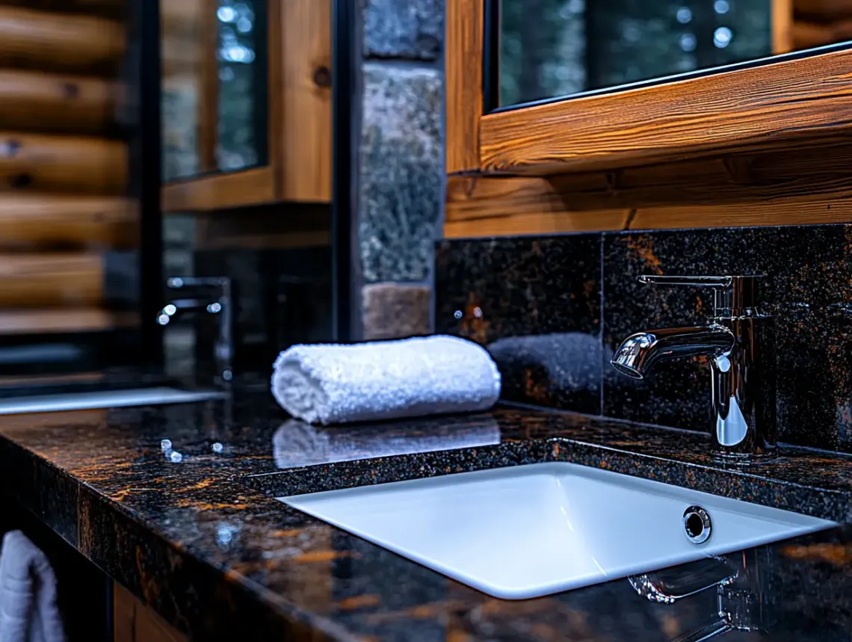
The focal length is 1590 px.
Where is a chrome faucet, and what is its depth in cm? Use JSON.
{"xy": [726, 359], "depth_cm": 140.0}
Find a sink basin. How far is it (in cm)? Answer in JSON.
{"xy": [546, 526], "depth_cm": 144.7}
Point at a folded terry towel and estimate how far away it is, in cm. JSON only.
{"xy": [384, 380], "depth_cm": 159.6}
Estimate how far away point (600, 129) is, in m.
1.439
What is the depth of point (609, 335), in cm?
161.5
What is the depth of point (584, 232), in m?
1.645
